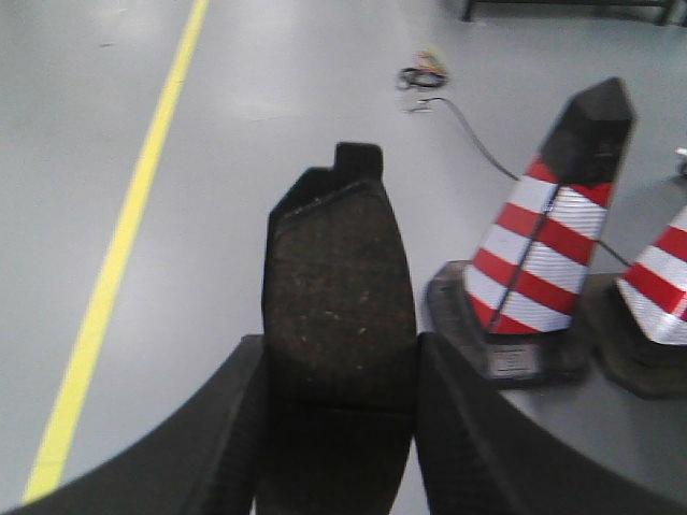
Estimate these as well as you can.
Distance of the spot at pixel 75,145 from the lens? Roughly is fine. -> That's 6 ft.
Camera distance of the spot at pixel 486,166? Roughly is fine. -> Approximately 6 ft.
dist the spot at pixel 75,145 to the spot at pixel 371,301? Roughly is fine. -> Somewhere around 6 ft.
